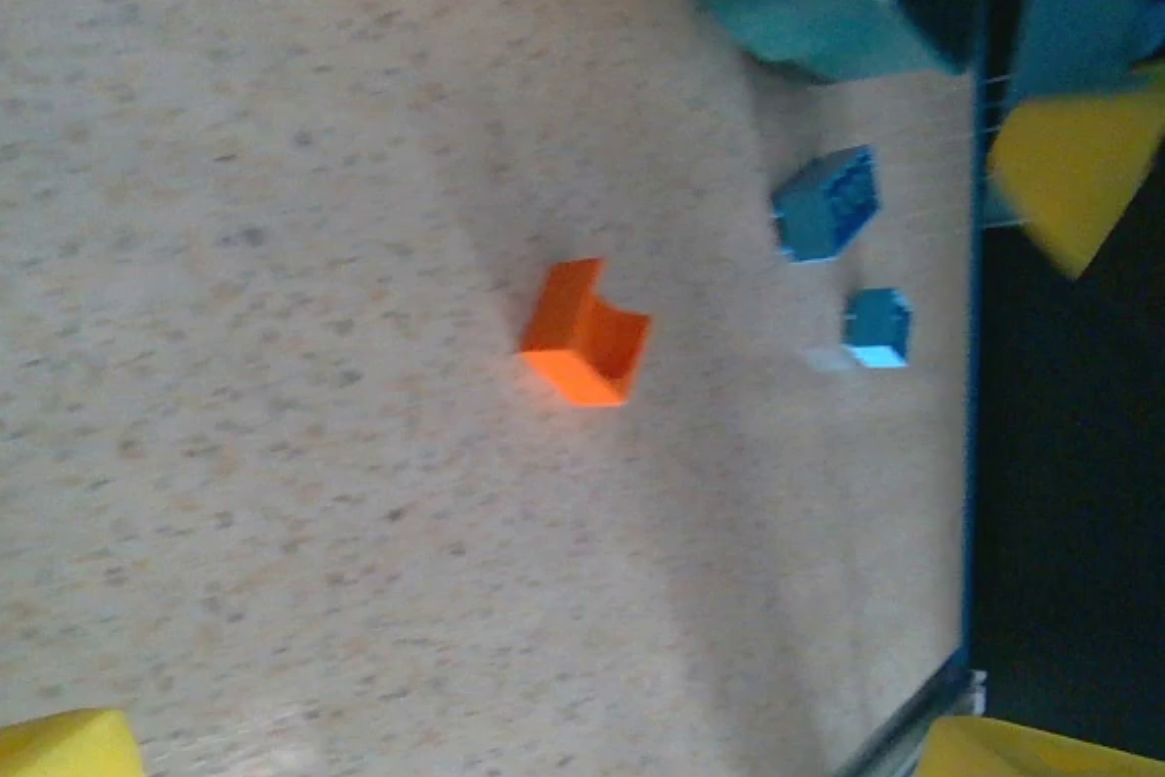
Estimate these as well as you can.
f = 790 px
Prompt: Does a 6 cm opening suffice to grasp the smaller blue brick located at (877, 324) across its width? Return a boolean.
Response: True

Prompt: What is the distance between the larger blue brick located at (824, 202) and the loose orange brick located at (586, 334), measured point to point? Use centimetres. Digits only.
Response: 15.8

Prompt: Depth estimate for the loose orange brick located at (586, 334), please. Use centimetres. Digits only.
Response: 23.3

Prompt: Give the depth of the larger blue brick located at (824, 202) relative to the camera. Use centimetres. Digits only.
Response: 32.6

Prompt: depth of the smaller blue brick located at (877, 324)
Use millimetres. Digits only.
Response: 401

